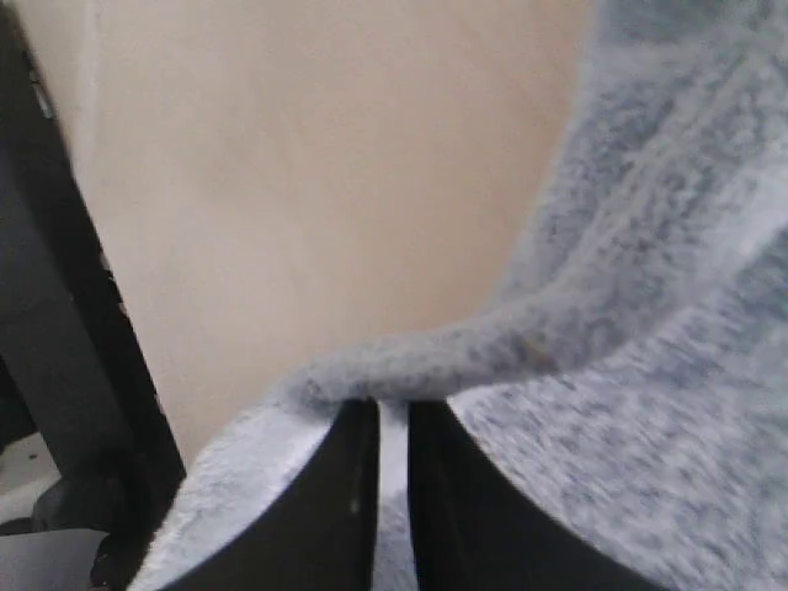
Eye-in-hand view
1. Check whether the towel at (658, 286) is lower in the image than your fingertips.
nope
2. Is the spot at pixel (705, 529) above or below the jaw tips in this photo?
below
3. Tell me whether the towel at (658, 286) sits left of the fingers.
nope
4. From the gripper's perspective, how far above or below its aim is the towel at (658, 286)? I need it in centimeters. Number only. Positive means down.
-2.7
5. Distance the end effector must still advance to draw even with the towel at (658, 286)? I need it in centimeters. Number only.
1.0
